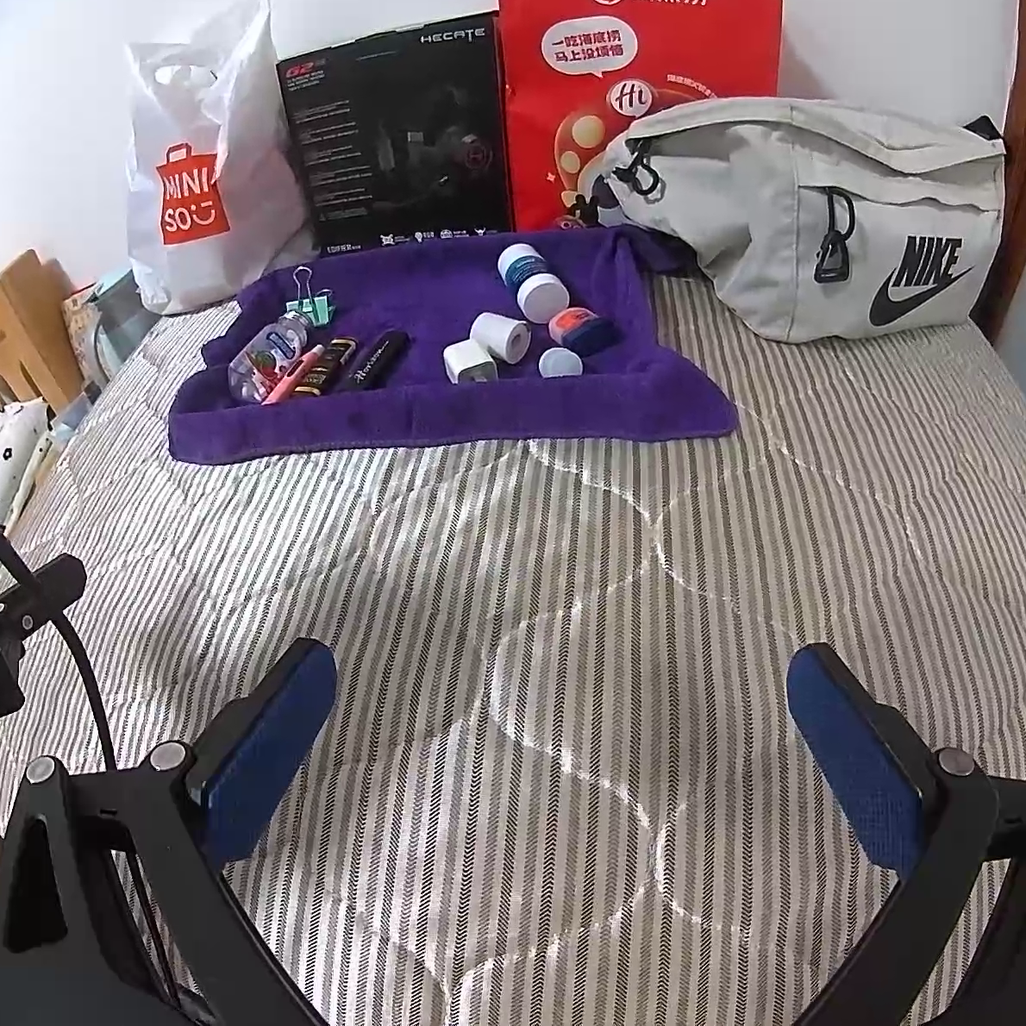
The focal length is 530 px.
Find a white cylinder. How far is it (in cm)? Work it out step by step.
Position in the image: (501, 334)
Edges: (470, 329), (528, 346)
Size in the image = √((528 - 470)² + (346 - 329)²) = 60 px
Actual size ≈ 4.1 cm
Distance from the camera = focal length · actual size / size in the image = 530 · 4.1 / 60 = 36.2 cm
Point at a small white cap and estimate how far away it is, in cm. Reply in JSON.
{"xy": [559, 362], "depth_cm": 31.6}
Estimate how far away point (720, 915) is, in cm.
15.2
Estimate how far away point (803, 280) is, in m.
0.314
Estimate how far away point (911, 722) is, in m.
0.191
